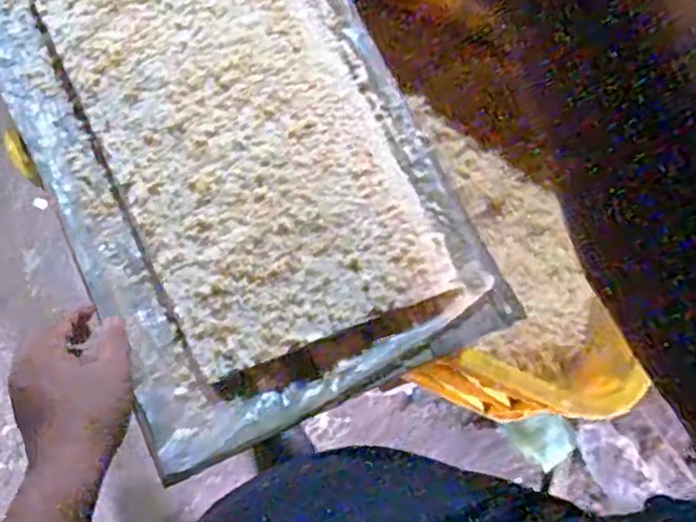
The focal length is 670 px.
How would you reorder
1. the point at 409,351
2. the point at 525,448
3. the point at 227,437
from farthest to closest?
the point at 525,448, the point at 409,351, the point at 227,437

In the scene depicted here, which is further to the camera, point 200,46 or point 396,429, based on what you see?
point 396,429

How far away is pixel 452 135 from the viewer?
0.78 m

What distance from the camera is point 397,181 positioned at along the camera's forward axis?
1.921 ft

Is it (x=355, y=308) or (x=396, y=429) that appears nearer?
(x=355, y=308)

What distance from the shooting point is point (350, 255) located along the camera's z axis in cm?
55.2

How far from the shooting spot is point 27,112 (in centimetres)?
56.7

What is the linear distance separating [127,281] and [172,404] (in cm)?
10.9

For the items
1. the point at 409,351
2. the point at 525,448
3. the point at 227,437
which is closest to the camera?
the point at 227,437

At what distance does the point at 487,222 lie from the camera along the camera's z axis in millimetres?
774

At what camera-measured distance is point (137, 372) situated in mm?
522

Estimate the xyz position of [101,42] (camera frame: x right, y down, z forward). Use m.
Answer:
(-0.217, -0.195, 0.571)

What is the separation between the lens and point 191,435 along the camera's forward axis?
518 millimetres

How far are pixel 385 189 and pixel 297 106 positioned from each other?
0.337 ft

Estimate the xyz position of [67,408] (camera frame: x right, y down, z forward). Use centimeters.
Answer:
(-18.8, 9.9, 42.9)

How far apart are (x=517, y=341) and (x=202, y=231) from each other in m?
0.34

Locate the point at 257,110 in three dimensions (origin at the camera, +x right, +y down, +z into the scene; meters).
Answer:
(-0.077, -0.128, 0.565)

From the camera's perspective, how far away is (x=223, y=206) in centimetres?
53.9

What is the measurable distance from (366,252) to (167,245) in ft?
0.53

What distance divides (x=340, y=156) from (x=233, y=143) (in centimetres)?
8.9

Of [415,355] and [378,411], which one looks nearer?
[415,355]

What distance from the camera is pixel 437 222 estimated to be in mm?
601
